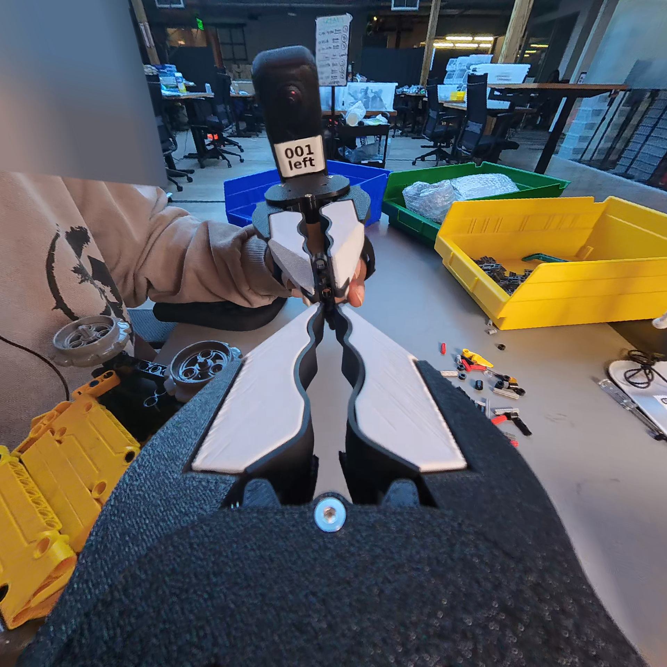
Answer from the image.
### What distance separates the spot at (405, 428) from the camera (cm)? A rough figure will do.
7 cm

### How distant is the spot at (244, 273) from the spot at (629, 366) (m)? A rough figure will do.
0.45 m

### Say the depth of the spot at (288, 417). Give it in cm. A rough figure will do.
8 cm

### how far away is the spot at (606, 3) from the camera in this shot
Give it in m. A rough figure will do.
3.97 m

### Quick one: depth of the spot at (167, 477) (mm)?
61 mm

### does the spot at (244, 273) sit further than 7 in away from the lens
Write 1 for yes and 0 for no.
1

